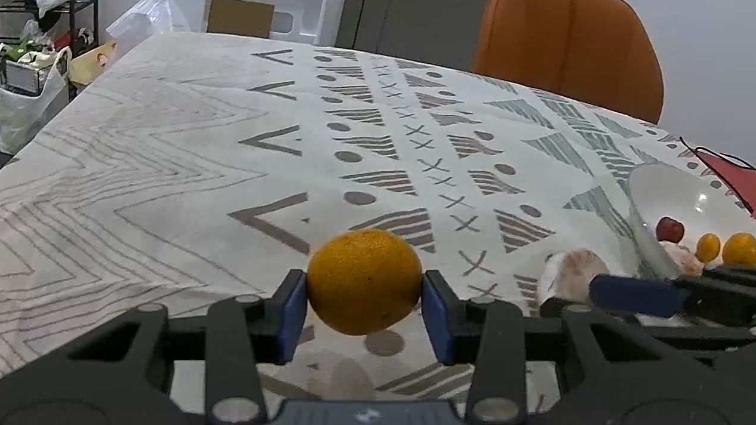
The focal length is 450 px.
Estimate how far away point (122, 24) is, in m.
1.32
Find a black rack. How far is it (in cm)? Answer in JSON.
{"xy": [43, 27], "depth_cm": 134.5}
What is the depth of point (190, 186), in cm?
23.9
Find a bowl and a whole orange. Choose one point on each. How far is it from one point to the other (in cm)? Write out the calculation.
Bowl: at (670, 188), depth ≈ 33.3 cm
Whole orange: at (364, 290), depth ≈ 13.6 cm
Gap in the image plane ≈ 27.6 cm
Depth gap = 33.3 - 13.6 = 19.7 cm
Distance = √(gap in the image plane² + depth gap²) = √(27.6² + 19.7²) = 33.9 cm
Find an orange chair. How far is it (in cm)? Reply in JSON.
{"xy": [569, 39], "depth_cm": 77.2}
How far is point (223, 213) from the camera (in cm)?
22.6
